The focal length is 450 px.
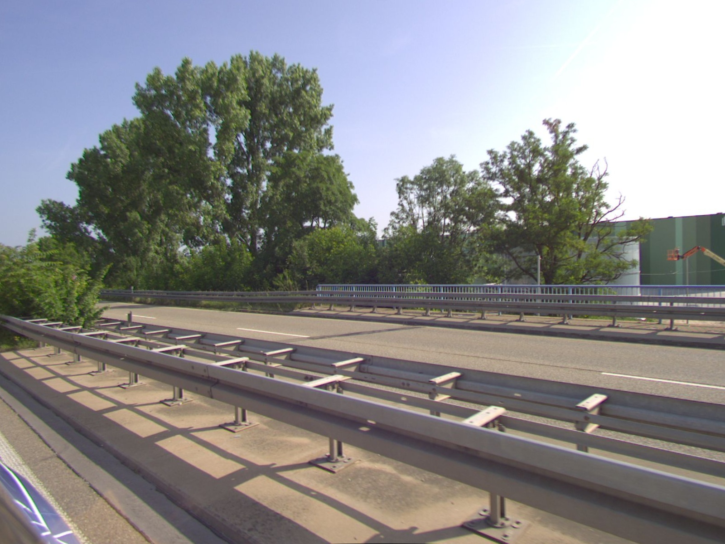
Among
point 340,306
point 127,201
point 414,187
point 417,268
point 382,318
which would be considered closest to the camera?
point 382,318

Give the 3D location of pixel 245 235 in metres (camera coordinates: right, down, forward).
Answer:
(-11.60, -3.52, 45.62)

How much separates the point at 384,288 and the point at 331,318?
4.69 meters

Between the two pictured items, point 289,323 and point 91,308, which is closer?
point 91,308

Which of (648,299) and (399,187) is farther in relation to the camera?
(399,187)

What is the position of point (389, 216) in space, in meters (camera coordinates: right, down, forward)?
(1.90, -3.69, 30.96)

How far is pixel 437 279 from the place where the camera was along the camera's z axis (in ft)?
72.2

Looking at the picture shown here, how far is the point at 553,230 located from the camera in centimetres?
2091

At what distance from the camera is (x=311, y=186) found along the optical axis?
37975 mm

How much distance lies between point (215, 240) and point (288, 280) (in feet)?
51.3

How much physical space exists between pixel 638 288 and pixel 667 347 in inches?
101

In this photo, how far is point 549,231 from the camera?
18.9 metres

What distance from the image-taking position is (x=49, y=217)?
80.0 meters

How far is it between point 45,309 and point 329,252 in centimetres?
1777

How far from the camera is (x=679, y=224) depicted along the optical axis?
7724 centimetres

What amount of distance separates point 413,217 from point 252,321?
43.2ft

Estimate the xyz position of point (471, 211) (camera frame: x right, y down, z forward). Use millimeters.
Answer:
(5655, -3021, 23210)

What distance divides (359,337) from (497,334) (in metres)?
4.04

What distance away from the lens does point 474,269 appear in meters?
26.9

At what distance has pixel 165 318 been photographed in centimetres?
2345

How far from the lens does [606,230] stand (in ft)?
68.8

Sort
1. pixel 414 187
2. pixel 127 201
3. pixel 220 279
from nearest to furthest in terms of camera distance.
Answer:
pixel 414 187 < pixel 220 279 < pixel 127 201

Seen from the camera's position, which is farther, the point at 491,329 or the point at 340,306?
the point at 340,306
